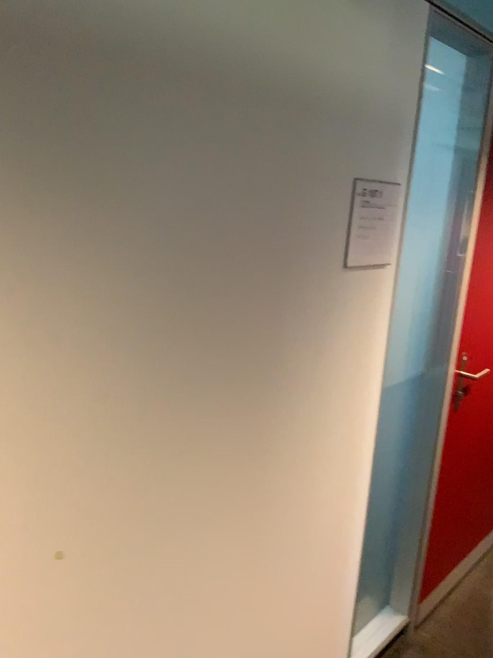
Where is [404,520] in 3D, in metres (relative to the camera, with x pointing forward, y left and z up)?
(2.21, -0.60, -0.73)

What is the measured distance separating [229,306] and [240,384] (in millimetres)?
180

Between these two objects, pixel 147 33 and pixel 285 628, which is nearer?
pixel 147 33

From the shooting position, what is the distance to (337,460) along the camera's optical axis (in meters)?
1.58

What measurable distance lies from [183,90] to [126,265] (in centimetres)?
30

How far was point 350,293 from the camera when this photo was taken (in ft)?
4.77

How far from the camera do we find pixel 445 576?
8.48 feet

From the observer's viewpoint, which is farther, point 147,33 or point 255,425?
point 255,425

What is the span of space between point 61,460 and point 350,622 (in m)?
1.53

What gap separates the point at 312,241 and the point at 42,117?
0.68 metres

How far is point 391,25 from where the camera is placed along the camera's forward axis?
134 cm

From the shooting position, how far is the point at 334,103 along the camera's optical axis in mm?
1247

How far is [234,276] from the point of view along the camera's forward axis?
112 cm

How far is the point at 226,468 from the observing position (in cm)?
123

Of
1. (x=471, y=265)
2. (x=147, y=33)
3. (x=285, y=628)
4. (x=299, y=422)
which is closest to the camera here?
(x=147, y=33)

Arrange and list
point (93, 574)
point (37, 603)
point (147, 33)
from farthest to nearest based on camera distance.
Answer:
point (93, 574) → point (37, 603) → point (147, 33)

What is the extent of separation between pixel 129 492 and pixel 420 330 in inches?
51.6

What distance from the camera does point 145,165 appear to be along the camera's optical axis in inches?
35.9

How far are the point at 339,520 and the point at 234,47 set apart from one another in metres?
1.27

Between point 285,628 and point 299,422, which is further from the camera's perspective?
point 285,628

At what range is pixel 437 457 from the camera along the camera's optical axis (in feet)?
6.94

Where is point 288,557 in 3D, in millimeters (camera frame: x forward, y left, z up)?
(1491, -108, -588)

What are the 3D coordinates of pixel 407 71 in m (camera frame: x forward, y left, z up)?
(1.40, -0.40, 0.64)
